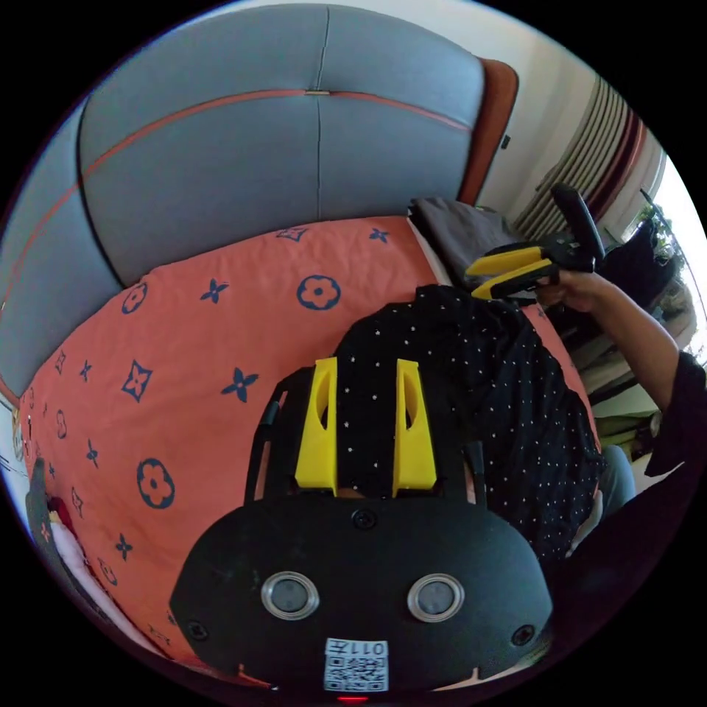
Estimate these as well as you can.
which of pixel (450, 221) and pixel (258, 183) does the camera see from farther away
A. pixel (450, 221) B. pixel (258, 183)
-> A
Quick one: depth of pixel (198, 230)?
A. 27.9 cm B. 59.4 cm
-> A
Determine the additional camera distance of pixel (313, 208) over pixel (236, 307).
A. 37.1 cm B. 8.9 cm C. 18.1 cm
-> B
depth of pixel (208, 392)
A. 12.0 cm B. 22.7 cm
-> B
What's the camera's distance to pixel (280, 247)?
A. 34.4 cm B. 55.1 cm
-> A
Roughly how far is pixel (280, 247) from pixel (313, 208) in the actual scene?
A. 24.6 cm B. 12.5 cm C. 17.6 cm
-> B
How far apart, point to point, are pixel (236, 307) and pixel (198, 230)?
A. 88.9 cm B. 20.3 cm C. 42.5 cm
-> B
